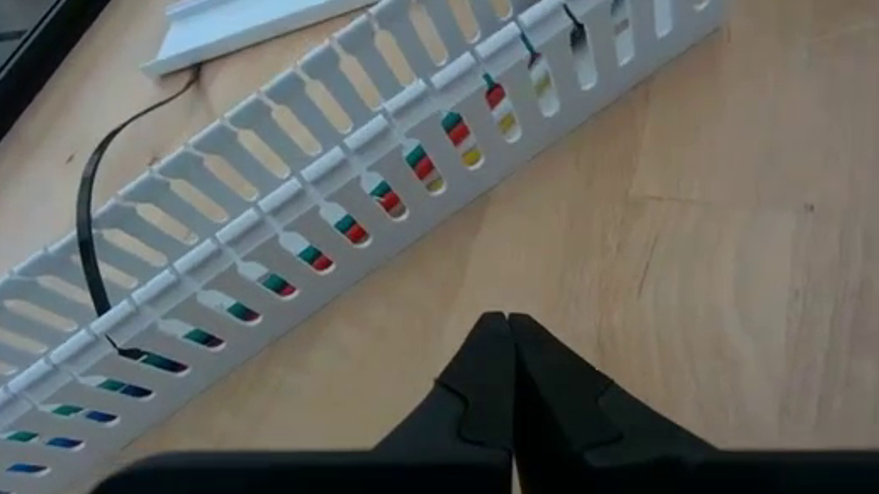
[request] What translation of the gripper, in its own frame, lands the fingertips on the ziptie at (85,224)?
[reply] 13.0cm left, then 0.3cm up, then 6.6cm forward
